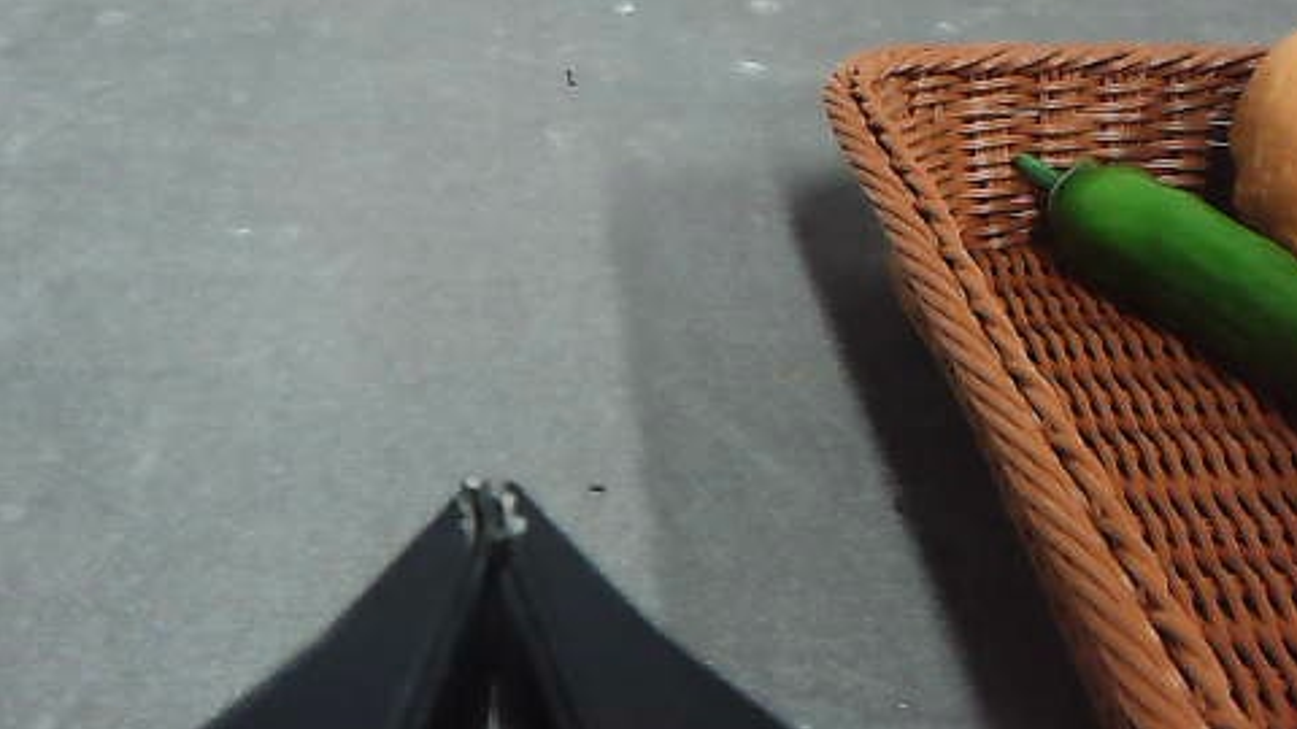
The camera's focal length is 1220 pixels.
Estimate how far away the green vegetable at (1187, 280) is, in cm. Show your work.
Real span ≈ 3.2 cm
Edges: (1160, 322), (1228, 218)
Apparent span = √((1228 - 1160)² + (322 - 218)²) = 124 px
Distance = focal length × real span / apparent span = 1220 × 3.2 / 124 = 31.5 cm
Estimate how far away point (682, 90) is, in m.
0.490
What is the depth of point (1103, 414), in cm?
30.6
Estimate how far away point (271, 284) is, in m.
0.374
